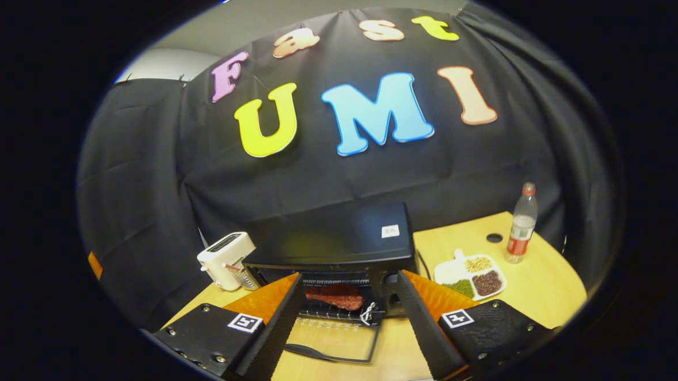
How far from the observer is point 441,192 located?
61.1 centimetres

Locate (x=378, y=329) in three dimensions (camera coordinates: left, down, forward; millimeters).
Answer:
(-73, 304, 252)

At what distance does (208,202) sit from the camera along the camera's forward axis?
0.825m

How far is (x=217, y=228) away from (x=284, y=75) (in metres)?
0.954

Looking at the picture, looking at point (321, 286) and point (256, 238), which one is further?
point (256, 238)

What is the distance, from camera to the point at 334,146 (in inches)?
26.72

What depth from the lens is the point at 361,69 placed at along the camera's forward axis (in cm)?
59.6

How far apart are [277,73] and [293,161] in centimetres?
50.0

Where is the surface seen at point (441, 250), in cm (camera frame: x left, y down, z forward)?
(-30.7, 20.0, 46.1)

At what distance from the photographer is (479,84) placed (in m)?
0.482

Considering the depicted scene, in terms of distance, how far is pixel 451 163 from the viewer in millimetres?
587

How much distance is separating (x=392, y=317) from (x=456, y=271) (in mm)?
205

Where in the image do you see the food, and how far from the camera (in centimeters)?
[335, 297], 31.1 centimeters

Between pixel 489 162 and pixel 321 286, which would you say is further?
pixel 489 162

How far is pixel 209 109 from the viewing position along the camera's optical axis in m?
0.743

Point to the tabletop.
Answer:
(546,287)

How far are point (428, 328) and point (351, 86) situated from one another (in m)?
0.785

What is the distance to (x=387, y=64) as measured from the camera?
1.873ft

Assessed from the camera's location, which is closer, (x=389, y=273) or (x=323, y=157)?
(x=389, y=273)

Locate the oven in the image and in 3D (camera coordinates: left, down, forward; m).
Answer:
(336, 241), at (0.004, 0.111, 0.341)
